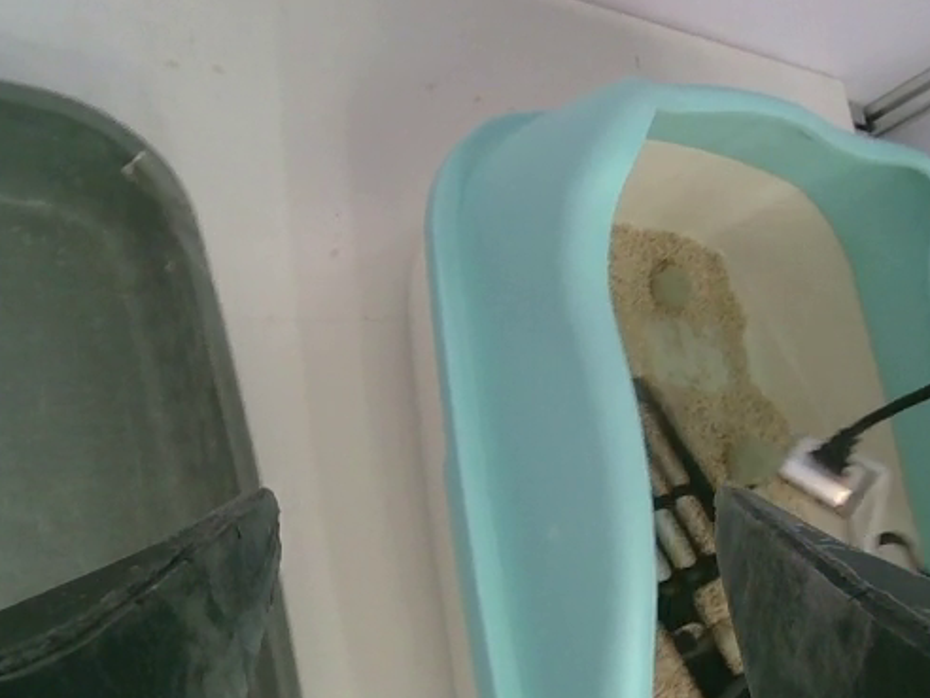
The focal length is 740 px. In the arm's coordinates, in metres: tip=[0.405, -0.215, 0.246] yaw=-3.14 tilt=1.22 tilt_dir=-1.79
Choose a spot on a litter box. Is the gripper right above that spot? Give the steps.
Litter box: pixel (826, 218)
Where the gripper would land: (245, 576)
Error right in the picture ~ 0.329 m
Error up in the picture ~ 0.235 m
Picture right, in the arm's axes = (cos(yaw), sin(yaw)) = (cos(-3.14), sin(-3.14)) = (-1.000, -0.002)
Picture up, in the arm's axes = (-sin(yaw), cos(yaw)) = (0.002, -1.000)
Move = error right * picture right + error up * picture up = 0.329 * (-1.000, -0.002) + 0.235 * (0.002, -1.000) = (-0.329, -0.236) m
Target = tip + move = (0.405, -0.215) + (-0.329, -0.236) = (0.076, -0.451) m
Length of the move = sqrt((-0.329)**2 + (-0.236)**2) = 0.405 m
Lined up (within 0.02 m)? 0.405 >= 0.02, so no
